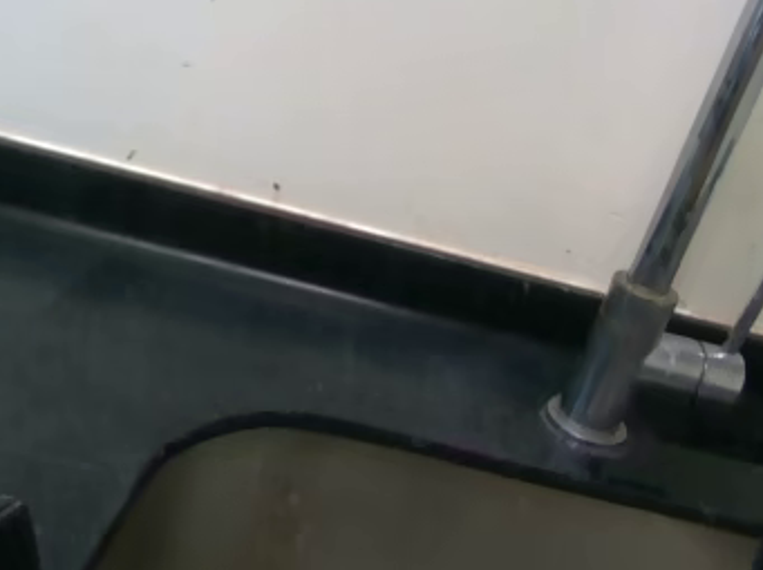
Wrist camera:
Question: In this image, how far are the gripper's fingertips from the faucet at <634, 352>? Roughly is fine.
Answer: About 313 millimetres.

